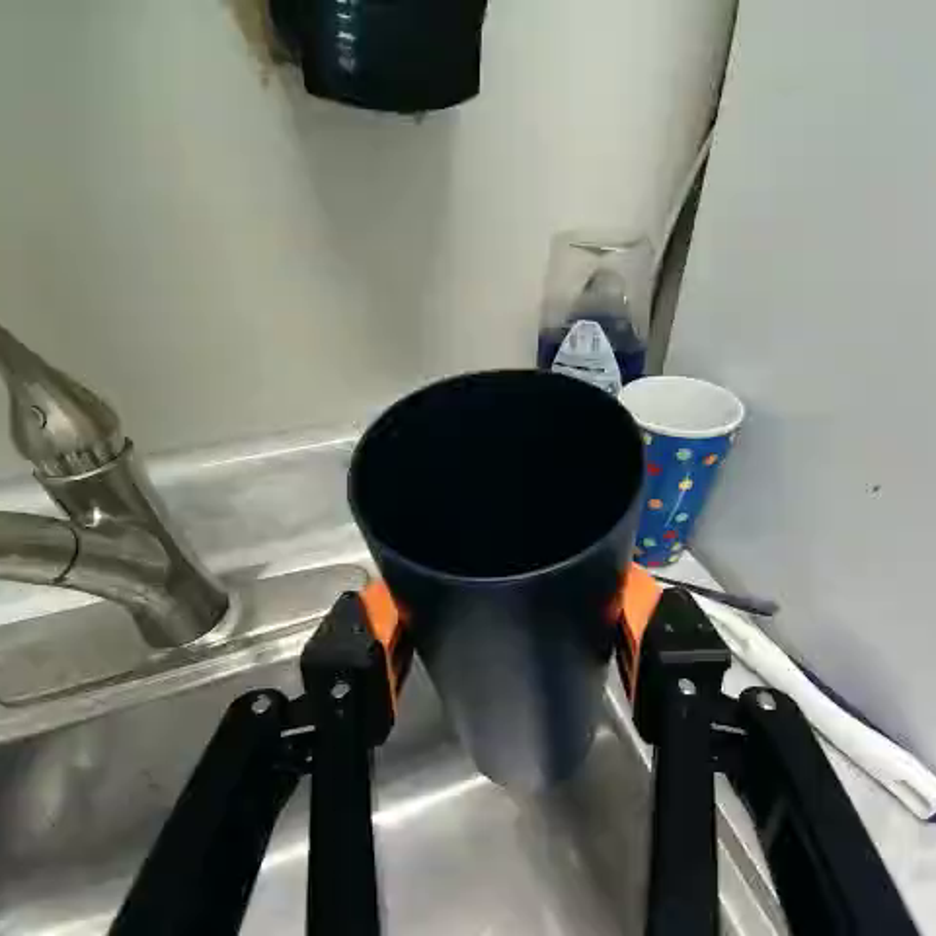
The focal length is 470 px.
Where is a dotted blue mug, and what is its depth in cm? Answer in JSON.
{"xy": [679, 447], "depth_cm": 31.3}
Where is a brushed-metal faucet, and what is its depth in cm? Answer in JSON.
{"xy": [121, 550], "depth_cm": 25.7}
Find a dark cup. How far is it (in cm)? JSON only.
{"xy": [498, 482], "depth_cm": 14.2}
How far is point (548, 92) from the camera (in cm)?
31.3
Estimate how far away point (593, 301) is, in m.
0.351
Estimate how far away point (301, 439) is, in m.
0.396
